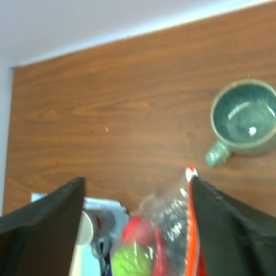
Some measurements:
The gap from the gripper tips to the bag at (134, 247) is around 26.5 centimeters.
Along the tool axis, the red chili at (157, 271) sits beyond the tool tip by 1.2 centimeters.
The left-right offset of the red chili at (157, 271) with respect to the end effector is 2.8 centimeters to the right.
